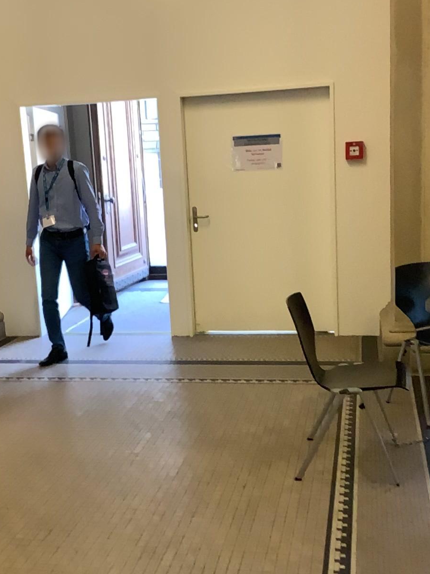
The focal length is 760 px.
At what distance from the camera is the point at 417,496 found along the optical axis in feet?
10.9

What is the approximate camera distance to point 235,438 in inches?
161

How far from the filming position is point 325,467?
366cm

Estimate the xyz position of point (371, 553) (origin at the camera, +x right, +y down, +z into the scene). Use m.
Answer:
(0.59, 1.01, 2.89)

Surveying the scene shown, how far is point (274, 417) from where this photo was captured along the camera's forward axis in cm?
441

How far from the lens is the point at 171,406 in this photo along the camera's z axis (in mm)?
4658

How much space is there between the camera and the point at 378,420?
152 inches

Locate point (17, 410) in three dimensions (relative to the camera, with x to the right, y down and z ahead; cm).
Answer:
(-121, 76, 467)

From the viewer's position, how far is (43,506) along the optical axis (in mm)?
3413

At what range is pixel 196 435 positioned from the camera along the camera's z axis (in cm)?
418

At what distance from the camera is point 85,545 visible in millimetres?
3051

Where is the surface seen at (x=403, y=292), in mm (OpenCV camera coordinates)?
(988, 28, 4005)
